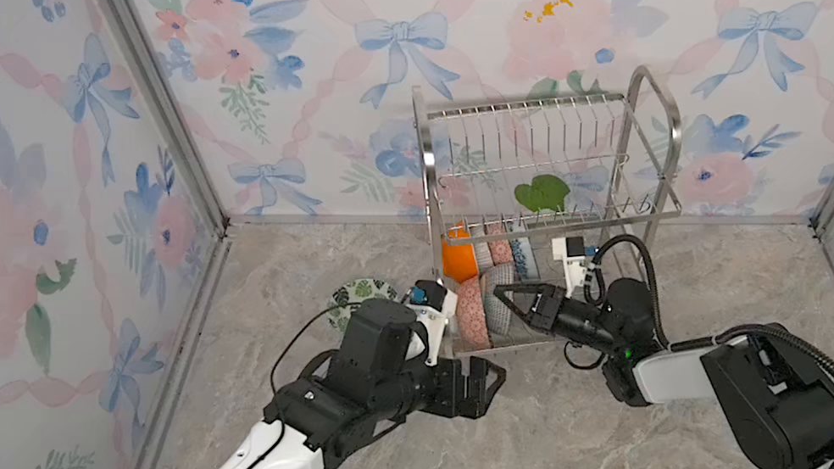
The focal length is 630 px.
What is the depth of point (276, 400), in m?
0.560
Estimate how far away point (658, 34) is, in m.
0.986
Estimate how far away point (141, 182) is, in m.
1.018
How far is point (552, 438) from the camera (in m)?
0.947
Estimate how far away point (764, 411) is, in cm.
58.2
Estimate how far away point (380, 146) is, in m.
1.140
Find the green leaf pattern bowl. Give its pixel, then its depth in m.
(343, 297), 1.060 m
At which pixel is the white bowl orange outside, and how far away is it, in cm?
(461, 265), 100.9 cm
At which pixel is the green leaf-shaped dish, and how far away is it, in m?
(545, 192), 0.882 m
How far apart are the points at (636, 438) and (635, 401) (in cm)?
15.5
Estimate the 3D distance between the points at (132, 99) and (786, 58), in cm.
103.3
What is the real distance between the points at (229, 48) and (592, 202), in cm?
69.5
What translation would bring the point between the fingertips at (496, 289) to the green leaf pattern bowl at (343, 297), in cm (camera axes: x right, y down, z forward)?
-25.3, 1.4, 13.3
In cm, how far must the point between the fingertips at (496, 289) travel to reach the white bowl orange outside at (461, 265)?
10.5
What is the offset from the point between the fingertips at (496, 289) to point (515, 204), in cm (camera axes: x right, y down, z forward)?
2.6, -11.7, -5.2
